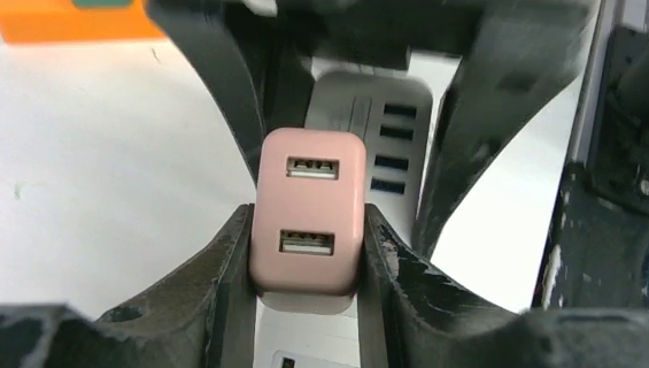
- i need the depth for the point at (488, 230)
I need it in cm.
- About 32.8 cm.
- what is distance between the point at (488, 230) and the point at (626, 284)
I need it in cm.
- Just about 9.1 cm.
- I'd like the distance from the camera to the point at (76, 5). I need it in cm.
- Estimated at 33.5 cm.
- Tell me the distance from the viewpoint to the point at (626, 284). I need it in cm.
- Roughly 31.9 cm.
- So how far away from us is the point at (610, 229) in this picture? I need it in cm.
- The depth is 33.8 cm.
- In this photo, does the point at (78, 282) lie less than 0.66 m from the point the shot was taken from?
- Yes.
